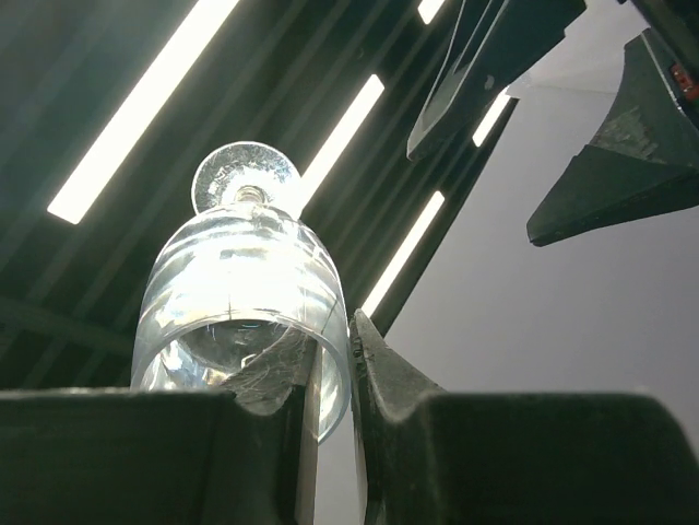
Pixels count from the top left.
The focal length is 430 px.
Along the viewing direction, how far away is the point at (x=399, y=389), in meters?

Close to 0.079 m.

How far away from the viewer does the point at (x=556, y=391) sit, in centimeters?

I'd estimate 61.3 cm.

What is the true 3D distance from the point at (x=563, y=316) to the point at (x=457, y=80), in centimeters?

It comes to 59.6 cm.

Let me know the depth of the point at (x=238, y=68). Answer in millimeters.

Around 1561 mm.

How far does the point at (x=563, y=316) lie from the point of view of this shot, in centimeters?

Depth: 65.1 cm.

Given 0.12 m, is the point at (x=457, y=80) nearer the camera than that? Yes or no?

no

